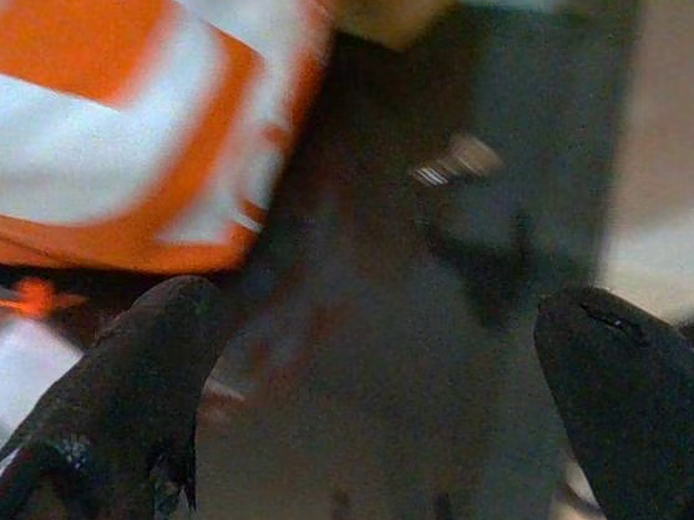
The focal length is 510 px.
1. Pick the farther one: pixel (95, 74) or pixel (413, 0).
Pixel (413, 0)
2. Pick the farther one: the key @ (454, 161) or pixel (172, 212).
The key @ (454, 161)
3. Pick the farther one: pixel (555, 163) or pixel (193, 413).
Pixel (555, 163)
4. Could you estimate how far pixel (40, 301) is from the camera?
Around 12.3 inches
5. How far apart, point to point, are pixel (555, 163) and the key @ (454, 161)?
Around 2.7 inches
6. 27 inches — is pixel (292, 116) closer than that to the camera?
Yes
